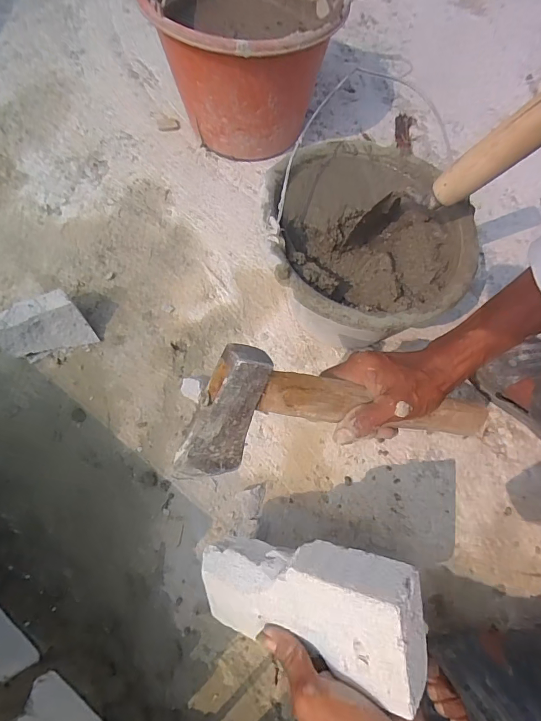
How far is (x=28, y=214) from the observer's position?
0.667 meters

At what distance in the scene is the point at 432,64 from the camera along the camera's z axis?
79.7cm

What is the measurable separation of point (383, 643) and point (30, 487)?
43.0 centimetres

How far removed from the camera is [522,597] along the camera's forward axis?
453mm

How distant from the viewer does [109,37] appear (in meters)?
0.843

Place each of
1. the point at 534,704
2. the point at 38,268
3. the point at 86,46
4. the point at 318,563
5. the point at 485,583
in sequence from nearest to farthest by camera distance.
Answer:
the point at 318,563 < the point at 534,704 < the point at 485,583 < the point at 38,268 < the point at 86,46

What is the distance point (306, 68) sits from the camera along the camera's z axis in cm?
55.5

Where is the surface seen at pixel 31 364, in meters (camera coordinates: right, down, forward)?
(-0.316, 0.006, 0.563)

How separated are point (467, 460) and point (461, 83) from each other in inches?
27.42

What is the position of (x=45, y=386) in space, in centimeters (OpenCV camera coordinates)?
(-29.2, 3.6, 55.2)

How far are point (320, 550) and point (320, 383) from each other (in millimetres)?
131

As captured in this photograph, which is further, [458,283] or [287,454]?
[287,454]

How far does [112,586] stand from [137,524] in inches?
2.58

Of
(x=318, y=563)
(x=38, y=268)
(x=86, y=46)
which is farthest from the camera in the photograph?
(x=86, y=46)

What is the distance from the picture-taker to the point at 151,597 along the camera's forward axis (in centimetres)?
45.2

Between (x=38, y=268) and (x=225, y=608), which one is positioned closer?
(x=225, y=608)

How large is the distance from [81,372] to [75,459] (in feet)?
0.374

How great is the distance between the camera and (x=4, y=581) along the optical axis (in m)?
0.449

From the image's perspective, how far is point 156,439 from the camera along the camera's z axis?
518mm

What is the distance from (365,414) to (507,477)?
11.69 inches

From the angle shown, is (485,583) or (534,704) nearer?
(534,704)

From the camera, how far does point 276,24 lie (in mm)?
651

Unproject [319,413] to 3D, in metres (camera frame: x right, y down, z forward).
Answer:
(0.042, 0.045, 0.339)
